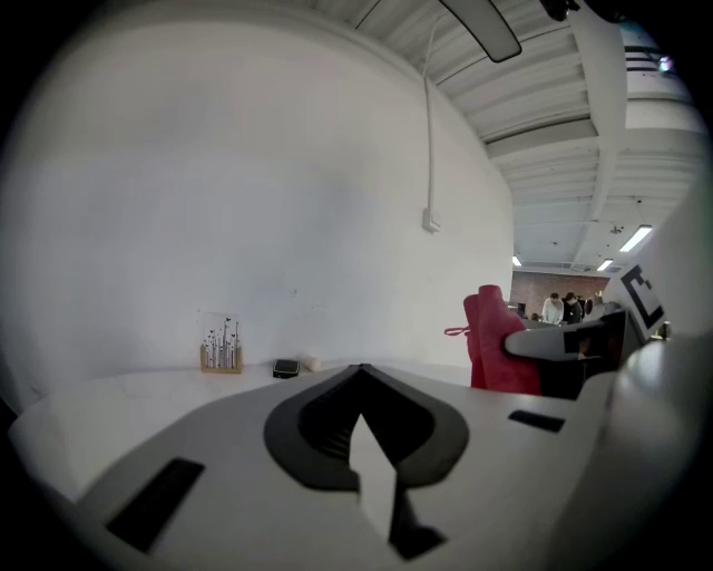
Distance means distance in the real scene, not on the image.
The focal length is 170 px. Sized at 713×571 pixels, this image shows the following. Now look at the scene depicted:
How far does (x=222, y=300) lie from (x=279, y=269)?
16.1cm

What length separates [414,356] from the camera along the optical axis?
2.255 feet

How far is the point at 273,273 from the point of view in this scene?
39.9 cm

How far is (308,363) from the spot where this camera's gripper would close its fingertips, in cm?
37.9

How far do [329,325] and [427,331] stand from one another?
1.545ft

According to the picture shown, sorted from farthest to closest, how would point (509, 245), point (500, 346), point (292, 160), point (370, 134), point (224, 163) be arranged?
point (509, 245) → point (370, 134) → point (292, 160) → point (224, 163) → point (500, 346)

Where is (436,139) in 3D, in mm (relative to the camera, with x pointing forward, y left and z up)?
(666, -418, 768)

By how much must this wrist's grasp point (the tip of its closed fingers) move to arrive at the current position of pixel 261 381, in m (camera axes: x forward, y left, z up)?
(0.221, 0.230, -0.171)

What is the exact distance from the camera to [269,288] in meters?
0.397

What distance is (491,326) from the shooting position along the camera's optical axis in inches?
5.81

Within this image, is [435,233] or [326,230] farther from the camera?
[435,233]

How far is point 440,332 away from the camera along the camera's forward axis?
774 mm

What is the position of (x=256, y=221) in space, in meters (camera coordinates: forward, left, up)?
(0.363, 0.244, 0.159)

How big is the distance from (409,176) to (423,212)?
0.157m

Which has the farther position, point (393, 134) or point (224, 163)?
point (393, 134)

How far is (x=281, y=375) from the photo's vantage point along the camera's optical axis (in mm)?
364

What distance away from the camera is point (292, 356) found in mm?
436

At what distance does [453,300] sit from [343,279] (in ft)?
2.097

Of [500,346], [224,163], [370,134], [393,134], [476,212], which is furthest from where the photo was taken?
[476,212]

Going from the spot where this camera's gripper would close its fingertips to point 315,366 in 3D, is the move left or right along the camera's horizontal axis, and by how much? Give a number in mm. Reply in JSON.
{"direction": "left", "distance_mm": 117}

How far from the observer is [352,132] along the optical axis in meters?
0.450

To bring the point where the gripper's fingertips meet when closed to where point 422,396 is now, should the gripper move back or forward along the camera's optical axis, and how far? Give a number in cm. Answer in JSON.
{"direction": "back", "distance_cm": 4.5}

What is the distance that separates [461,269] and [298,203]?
85.3cm

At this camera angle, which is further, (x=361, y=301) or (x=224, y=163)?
(x=361, y=301)

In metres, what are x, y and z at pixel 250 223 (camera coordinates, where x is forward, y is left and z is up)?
(0.356, 0.259, 0.153)

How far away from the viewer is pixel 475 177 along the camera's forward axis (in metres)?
0.897

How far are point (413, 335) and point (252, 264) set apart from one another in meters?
0.633
